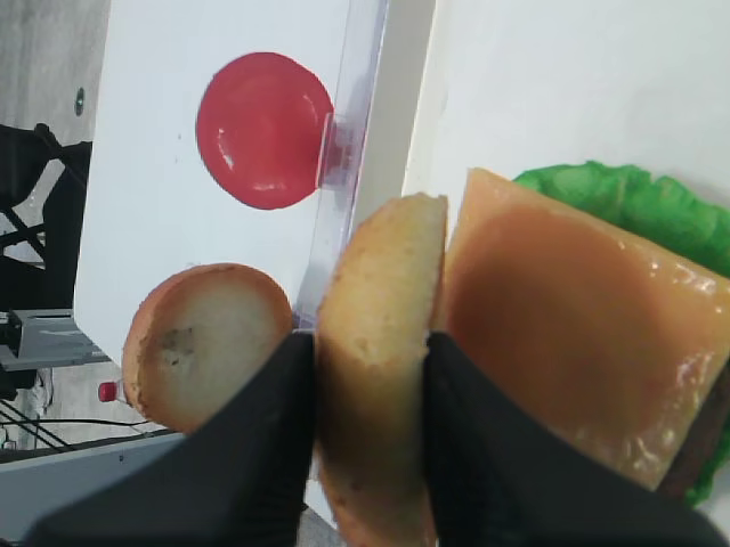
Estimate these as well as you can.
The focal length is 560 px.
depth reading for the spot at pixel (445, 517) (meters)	0.10
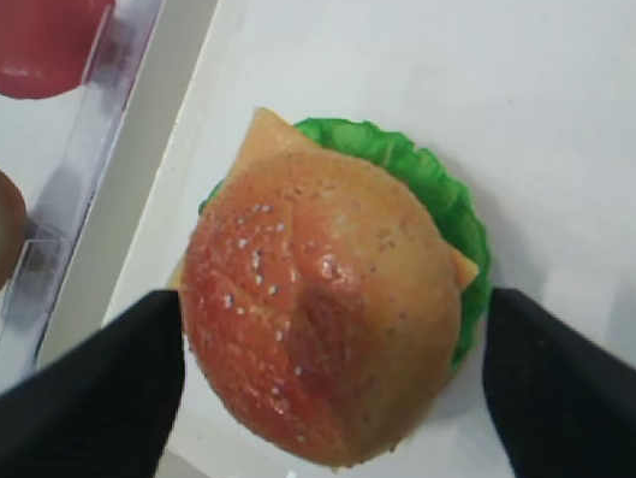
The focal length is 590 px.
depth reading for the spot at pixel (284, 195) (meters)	0.14
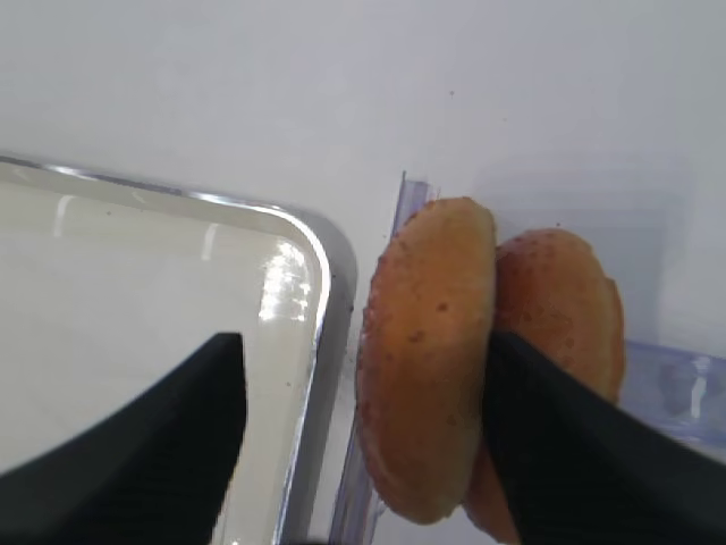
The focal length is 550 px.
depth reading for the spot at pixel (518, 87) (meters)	0.23
